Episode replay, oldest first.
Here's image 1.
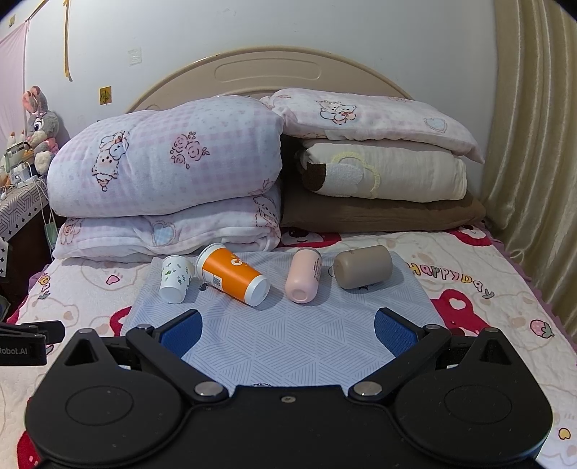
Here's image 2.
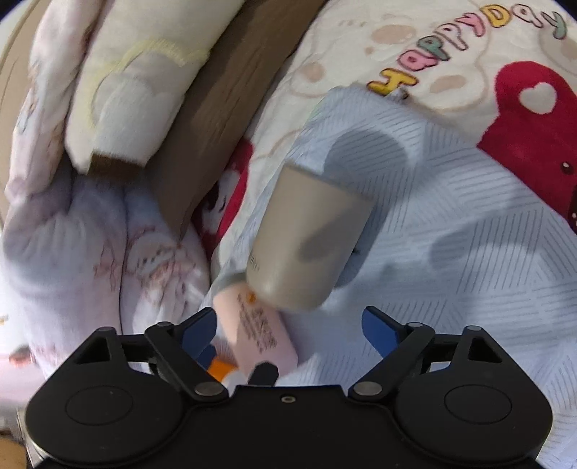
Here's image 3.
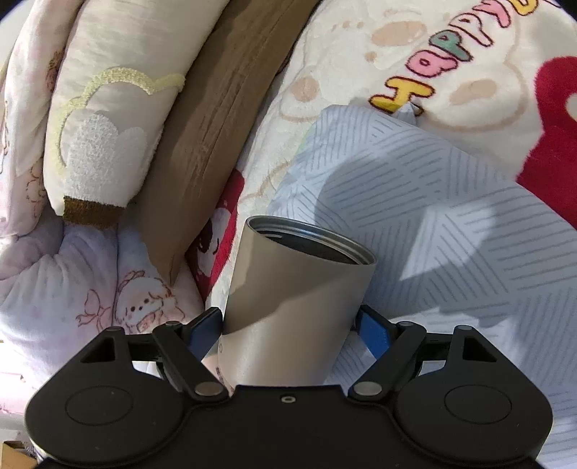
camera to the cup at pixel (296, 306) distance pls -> approximately 10.8 centimetres
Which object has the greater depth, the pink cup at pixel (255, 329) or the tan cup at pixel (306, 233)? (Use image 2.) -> the pink cup
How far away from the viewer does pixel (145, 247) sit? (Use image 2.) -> approximately 36.2 centimetres
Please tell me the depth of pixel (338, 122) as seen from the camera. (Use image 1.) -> approximately 60.0 centimetres
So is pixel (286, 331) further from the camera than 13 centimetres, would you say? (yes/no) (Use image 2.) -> yes
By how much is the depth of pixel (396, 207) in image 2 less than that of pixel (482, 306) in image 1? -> 30.0 centimetres
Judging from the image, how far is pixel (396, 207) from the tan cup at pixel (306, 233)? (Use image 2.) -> approximately 7.9 centimetres
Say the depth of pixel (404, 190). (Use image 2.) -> approximately 19.2 centimetres
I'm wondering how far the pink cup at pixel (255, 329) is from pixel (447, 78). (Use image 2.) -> approximately 29.7 centimetres
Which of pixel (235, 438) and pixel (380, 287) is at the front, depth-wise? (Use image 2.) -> pixel (235, 438)
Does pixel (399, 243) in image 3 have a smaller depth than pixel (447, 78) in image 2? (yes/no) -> yes
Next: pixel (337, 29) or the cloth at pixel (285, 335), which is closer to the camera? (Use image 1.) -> the cloth at pixel (285, 335)
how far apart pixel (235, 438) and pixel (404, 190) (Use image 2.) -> approximately 19.9 centimetres
